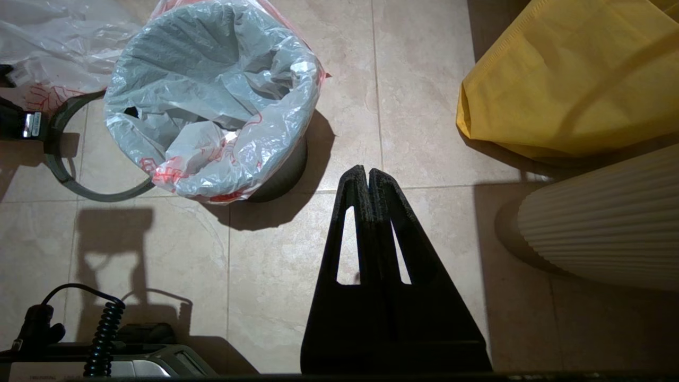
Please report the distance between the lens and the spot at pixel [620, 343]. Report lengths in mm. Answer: Roughly 619 millimetres
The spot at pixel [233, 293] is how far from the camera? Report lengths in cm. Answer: Roughly 64.0 centimetres
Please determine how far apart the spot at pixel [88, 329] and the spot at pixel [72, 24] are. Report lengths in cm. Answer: Roughly 58.6 centimetres
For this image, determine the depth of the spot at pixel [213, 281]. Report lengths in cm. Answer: Roughly 64.5 centimetres
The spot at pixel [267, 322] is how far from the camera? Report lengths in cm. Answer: Roughly 63.0 centimetres
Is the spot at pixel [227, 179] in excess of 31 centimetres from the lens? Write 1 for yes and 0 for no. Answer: 1
